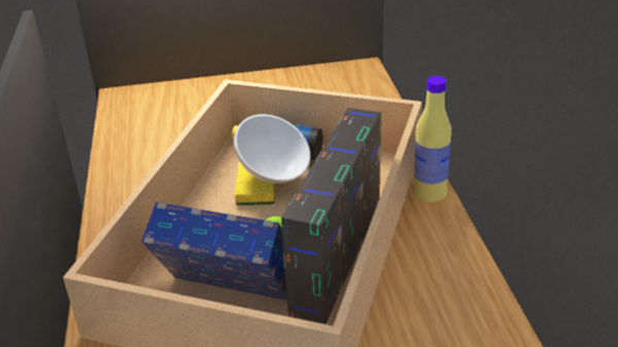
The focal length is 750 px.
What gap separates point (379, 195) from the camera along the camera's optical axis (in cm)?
133.0

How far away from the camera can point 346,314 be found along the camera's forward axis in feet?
3.197

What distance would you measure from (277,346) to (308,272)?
0.116 meters

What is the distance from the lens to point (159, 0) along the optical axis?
1.659m

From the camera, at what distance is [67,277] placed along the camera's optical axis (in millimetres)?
1049

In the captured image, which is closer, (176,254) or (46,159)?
(176,254)

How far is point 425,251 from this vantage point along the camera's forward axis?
4.100 feet

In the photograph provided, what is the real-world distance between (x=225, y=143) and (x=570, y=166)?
4.886ft

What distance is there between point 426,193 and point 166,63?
0.737m

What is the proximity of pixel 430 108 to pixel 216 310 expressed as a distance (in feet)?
1.689

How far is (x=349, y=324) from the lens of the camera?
1002mm

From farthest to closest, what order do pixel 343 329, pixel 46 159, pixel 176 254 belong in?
pixel 46 159
pixel 176 254
pixel 343 329

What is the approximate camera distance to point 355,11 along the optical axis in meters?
1.757

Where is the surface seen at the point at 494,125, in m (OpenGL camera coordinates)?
(0.691, 0.178, -2.812)

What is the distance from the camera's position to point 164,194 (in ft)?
4.254

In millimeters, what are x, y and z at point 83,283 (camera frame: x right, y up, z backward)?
(-313, -154, -1044)

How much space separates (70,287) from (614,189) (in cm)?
194.0

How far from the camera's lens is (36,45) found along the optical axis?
1639mm

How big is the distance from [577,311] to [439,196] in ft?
2.944

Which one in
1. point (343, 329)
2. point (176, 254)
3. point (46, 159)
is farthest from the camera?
point (46, 159)

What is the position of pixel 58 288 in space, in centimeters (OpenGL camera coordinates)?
(-53.0, -24.4, -158.4)
